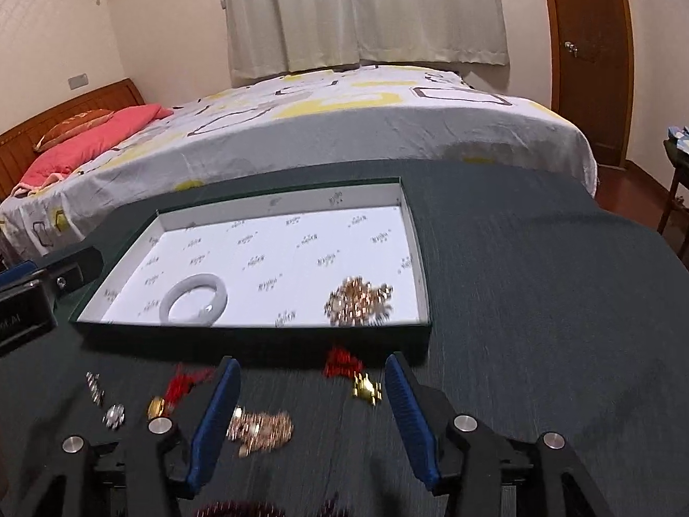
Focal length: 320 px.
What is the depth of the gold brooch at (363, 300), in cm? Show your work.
Actual size ≈ 4.9 cm
Opposite edges: (326, 302), (388, 299)
Size in pixels = √((388 − 326)² + (302 − 299)²) = 62 px
Distance = focal length × actual size / size in pixels = 320 × 4.9 / 62 = 25.3 cm
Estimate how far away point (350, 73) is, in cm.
129.0
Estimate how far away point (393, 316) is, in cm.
22.8
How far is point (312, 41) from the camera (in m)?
1.42
